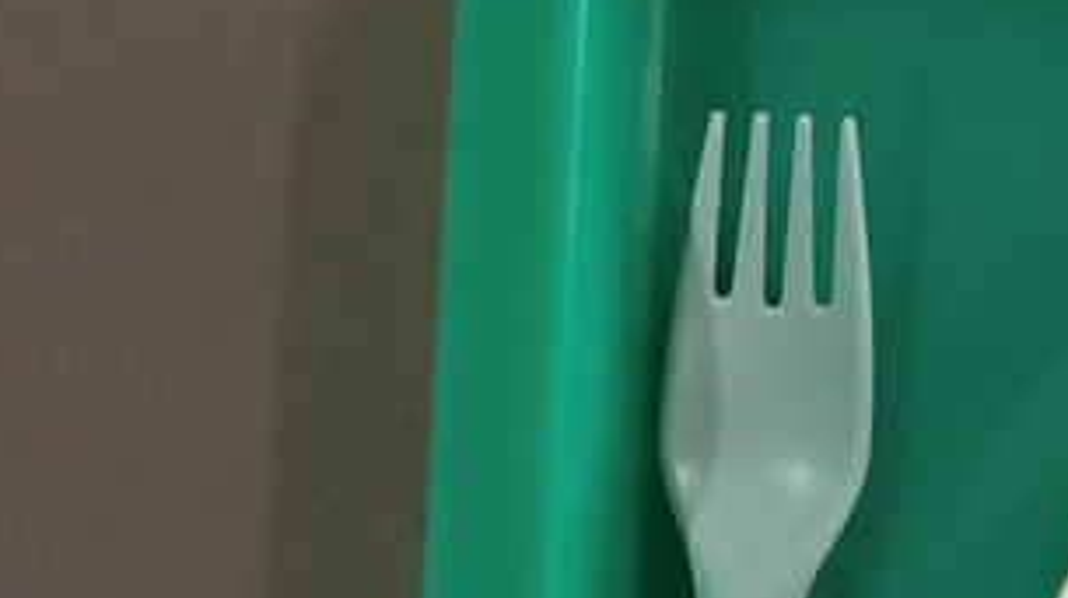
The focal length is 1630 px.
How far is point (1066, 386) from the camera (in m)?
0.205
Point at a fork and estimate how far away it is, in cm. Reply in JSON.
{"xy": [768, 372], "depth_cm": 19.6}
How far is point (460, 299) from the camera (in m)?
0.171
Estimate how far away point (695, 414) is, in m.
0.195
